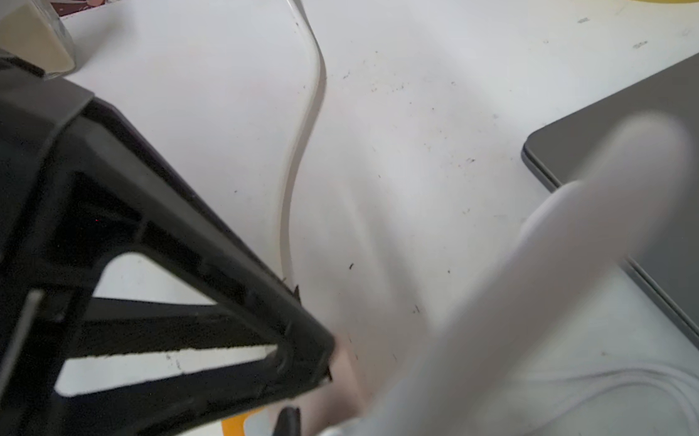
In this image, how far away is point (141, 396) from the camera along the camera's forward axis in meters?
0.09

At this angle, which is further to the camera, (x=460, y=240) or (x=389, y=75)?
(x=389, y=75)

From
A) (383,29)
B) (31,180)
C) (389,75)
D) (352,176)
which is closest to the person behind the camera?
(31,180)

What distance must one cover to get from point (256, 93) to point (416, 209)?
13.2cm

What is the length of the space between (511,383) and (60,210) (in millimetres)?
177

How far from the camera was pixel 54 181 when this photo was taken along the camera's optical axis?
5.8 centimetres

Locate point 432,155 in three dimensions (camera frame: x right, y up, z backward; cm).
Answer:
(4.7, 3.5, -24.5)

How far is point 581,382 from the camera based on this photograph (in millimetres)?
183

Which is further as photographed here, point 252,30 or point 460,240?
point 252,30

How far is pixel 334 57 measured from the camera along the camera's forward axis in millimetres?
290

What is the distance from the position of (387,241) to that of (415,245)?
1.4 cm

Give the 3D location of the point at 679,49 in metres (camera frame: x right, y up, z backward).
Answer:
(0.217, 0.105, -0.284)

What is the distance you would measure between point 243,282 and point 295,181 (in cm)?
15.4

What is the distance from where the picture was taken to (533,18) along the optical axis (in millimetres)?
306

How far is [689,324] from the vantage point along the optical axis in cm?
18.6

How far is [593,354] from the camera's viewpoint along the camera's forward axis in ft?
0.62

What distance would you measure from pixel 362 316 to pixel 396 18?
21.6 centimetres

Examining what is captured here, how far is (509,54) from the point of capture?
0.940 ft

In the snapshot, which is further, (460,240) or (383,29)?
(383,29)

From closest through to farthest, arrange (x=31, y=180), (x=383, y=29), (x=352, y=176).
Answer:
(x=31, y=180) → (x=352, y=176) → (x=383, y=29)

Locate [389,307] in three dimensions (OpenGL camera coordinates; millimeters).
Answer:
(18, -38, -201)

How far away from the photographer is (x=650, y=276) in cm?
19.5

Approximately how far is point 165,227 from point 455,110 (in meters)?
0.22
